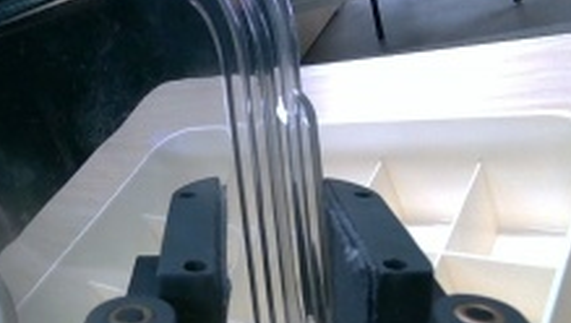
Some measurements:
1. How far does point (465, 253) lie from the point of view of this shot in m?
0.265 m.
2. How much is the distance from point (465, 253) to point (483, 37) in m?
1.592 m.
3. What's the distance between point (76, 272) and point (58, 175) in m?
0.037 m.
